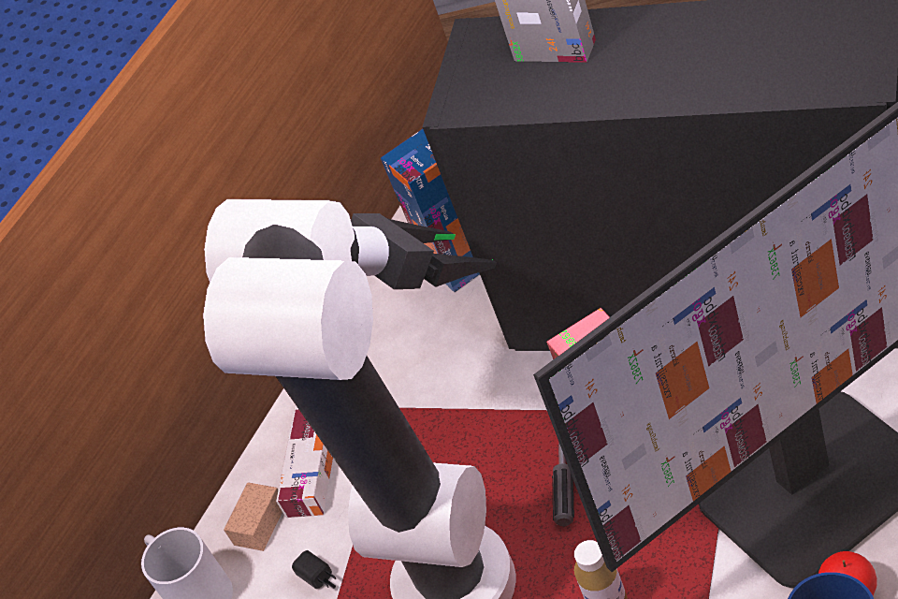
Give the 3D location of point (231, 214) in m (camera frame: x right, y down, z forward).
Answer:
(-0.215, -0.084, 1.662)

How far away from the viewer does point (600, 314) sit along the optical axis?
1.83 meters

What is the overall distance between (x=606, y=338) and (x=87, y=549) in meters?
0.85

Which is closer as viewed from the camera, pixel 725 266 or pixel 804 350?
pixel 725 266

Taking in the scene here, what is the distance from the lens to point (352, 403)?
154.8 cm

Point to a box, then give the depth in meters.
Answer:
(253,517), 1.995 meters

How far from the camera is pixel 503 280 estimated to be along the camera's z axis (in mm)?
1997

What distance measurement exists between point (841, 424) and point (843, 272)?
29.2 cm

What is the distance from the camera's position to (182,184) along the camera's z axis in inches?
81.72

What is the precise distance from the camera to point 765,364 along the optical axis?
5.435 feet

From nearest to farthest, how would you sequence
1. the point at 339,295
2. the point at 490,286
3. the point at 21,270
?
1. the point at 339,295
2. the point at 21,270
3. the point at 490,286

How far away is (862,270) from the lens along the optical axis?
65.64 inches

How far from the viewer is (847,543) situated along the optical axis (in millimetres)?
1784

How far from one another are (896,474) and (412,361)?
627 millimetres

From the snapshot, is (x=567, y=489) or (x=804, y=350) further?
(x=567, y=489)

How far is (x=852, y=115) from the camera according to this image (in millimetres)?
1680

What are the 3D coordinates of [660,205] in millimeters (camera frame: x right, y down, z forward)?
(232, -103, 1840)

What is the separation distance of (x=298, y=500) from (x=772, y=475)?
55.3 centimetres

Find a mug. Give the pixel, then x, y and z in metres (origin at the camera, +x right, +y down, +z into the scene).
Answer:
[178, 561], at (-0.318, 0.307, 1.979)
